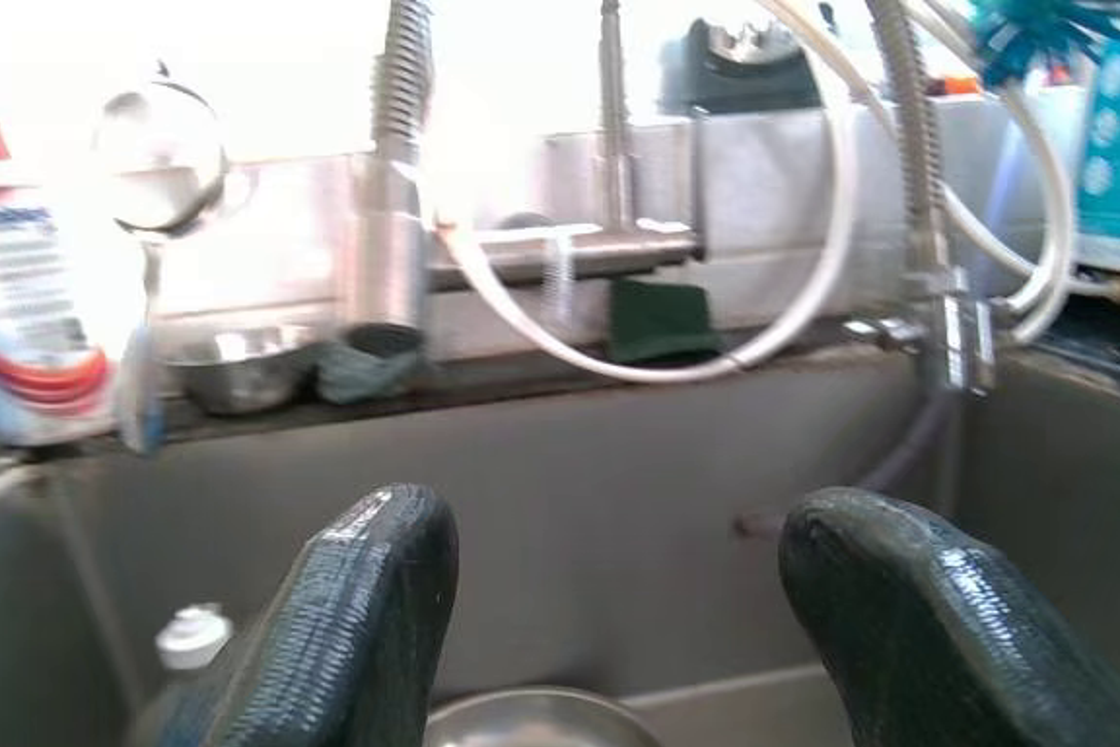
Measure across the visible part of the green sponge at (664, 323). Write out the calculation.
Physical span ≈ 5.9 cm
Endpoints: (612, 322), (711, 325)
Apparent span = √((711 - 612)² + (325 - 322)²) = 99 px
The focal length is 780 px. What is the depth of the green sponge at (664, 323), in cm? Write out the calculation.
Distance from the camera = focal length · physical span / apparent span = 780 · 5.9 / 99 = 46.5 cm
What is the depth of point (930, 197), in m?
0.314
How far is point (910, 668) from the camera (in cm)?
7.3
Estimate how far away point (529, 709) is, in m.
0.482
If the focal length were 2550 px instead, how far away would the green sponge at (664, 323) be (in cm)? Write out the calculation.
Distance from the camera = focal length · physical span / apparent span = 2550 · 5.9 / 99 = 152.0 cm
